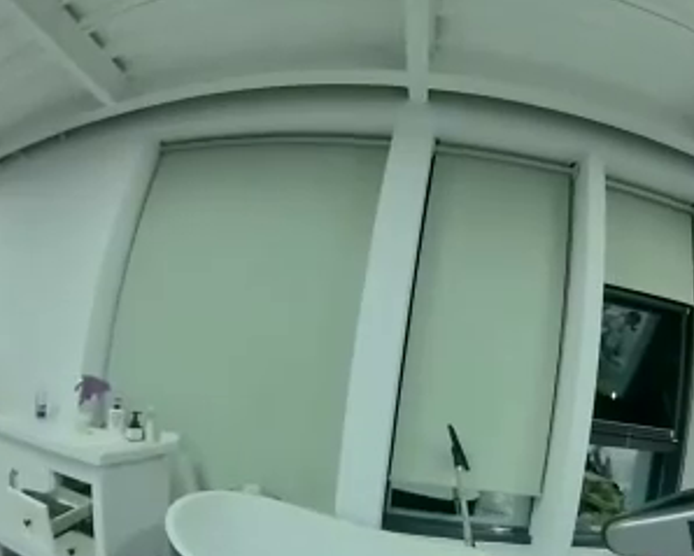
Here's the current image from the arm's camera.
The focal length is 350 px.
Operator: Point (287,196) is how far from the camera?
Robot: Approximately 2.11 metres
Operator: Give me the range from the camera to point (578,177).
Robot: Approximately 1.75 metres
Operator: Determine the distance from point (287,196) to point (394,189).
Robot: Approximately 0.63 metres
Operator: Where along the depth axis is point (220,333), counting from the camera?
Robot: Approximately 1.90 metres
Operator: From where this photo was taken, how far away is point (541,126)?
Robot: Approximately 1.74 metres
